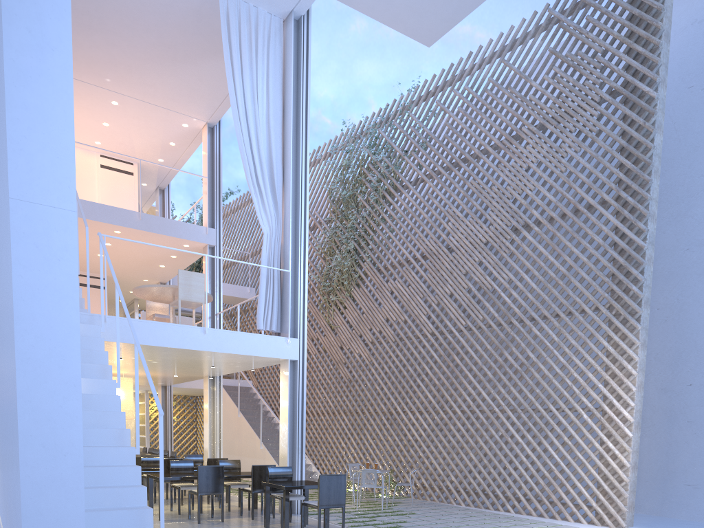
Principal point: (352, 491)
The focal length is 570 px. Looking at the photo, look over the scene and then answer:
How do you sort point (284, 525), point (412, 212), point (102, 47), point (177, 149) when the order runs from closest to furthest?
point (284, 525), point (102, 47), point (412, 212), point (177, 149)

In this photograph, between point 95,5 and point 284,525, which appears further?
point 95,5

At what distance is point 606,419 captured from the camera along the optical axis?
440cm

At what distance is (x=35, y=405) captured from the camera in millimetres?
1856

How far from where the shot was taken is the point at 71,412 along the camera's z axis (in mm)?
1919

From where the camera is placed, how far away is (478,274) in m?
5.15

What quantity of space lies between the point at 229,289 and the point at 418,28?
4212 millimetres

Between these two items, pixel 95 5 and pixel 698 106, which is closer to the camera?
pixel 95 5

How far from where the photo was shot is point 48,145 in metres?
1.80

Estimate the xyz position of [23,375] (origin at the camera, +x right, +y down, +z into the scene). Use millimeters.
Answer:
(-1064, -374, 1830)

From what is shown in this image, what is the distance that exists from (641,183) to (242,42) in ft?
10.0

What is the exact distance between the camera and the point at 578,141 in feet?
14.3

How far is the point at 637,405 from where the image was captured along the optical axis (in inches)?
168

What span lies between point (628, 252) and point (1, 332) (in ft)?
13.3

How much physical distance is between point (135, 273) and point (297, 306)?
362 cm

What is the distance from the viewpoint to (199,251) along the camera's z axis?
19.9 ft

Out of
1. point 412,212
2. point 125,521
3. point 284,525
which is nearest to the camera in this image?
point 125,521

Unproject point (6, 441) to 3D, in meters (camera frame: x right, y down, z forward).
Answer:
(-1.62, -0.24, 2.66)

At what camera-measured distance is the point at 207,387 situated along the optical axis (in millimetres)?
5963

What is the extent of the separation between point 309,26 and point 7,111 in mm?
3467

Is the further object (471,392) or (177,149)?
(177,149)

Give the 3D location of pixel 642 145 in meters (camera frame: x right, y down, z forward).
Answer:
(2.09, -2.49, 4.07)

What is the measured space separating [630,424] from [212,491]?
314 centimetres
